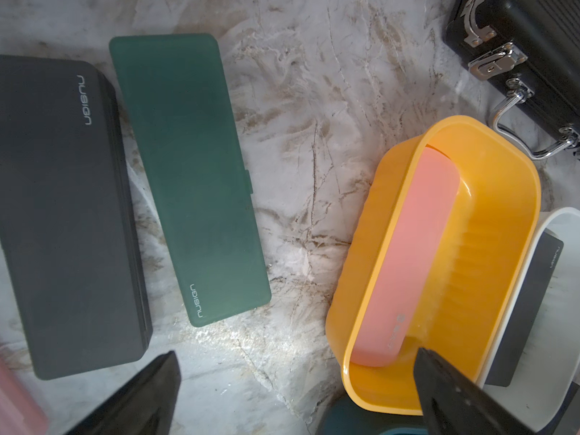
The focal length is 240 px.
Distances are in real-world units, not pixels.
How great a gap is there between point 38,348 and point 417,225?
0.318 m

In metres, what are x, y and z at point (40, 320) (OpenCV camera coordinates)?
(-0.166, 0.064, 0.165)

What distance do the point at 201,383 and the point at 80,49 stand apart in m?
0.266

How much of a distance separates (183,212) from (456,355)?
30.4cm

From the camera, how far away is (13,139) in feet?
0.497

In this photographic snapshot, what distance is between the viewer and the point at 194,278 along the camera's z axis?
19.0 cm

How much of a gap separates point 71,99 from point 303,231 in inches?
7.32

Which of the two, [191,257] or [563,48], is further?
[563,48]

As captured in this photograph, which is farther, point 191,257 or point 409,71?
point 409,71

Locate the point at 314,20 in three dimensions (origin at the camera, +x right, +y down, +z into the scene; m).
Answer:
(0.022, -0.159, 0.216)

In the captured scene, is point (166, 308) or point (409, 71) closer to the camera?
point (166, 308)

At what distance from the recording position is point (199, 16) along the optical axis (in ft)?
0.635

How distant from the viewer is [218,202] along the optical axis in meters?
0.189

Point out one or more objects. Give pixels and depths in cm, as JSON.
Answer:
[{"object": "loose black case", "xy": [55, 211], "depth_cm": 16.1}, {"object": "loose green case", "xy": [190, 181], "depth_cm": 18.2}]

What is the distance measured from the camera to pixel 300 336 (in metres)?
0.249

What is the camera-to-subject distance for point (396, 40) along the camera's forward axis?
0.239 m

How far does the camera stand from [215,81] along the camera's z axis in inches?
7.06

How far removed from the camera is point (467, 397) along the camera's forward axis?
0.065 m
